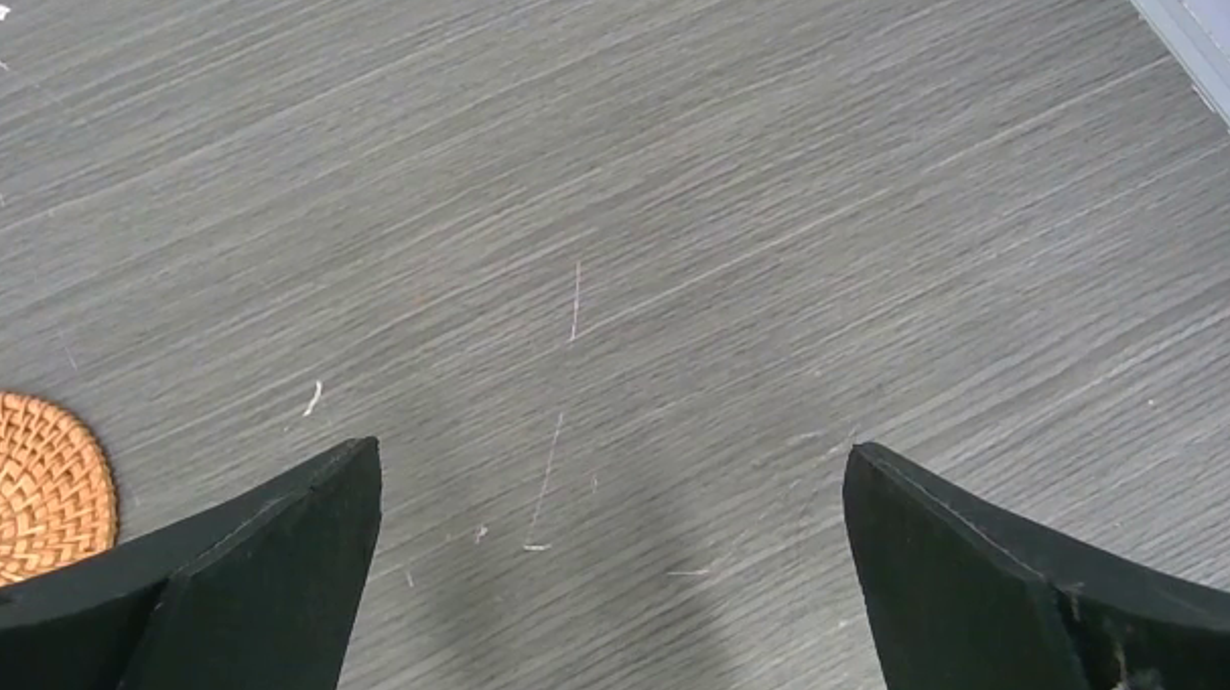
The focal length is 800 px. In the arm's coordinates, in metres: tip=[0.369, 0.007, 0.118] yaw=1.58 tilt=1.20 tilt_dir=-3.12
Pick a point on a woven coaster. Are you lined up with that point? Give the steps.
Woven coaster: pixel (33, 479)
Spot straight below the gripper: (629, 527)
Offset right in the picture: about -0.190 m
Offset up in the picture: about 0.016 m
Picture right, in the arm's axes = (cos(yaw), sin(yaw)) = (cos(1.58), sin(1.58)) = (-0.009, 1.000)
Picture up, in the arm's axes = (-sin(yaw), cos(yaw)) = (-1.000, -0.009)
Move = offset right * picture right + offset up * picture up = -0.190 * (-0.009, 1.000) + 0.016 * (-1.000, -0.009) = (-0.014, -0.190) m
Target = tip + move = (0.369, 0.007) + (-0.014, -0.190) = (0.355, -0.183) m
Distance to move = sqrt((-0.014)^2 + (-0.190)^2) = 0.191 m
Lined up (within 0.02 m)? 0.191 >= 0.02, so no
